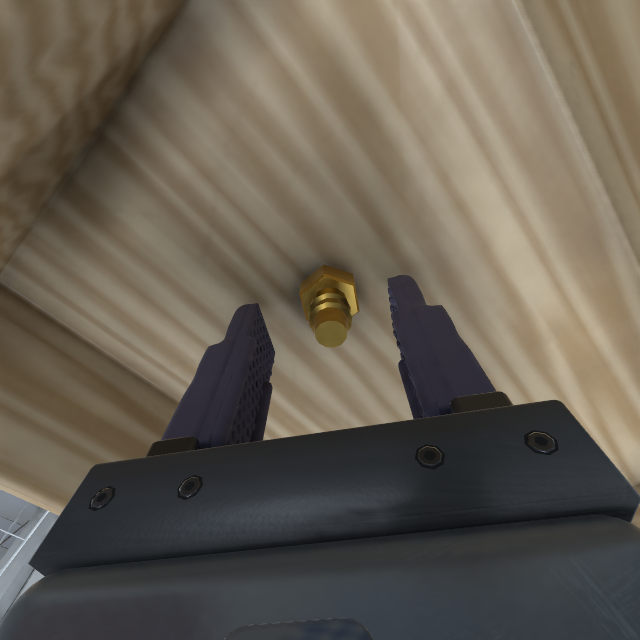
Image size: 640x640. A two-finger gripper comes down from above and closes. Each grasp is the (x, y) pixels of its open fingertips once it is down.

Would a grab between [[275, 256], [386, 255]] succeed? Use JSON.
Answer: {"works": false, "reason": "slips"}

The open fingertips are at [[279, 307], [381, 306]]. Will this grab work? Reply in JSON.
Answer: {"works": true}

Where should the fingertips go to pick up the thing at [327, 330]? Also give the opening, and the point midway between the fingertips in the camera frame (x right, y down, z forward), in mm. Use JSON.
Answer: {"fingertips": [[278, 297], [382, 293]], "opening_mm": 52, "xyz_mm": [5, -12, 171]}

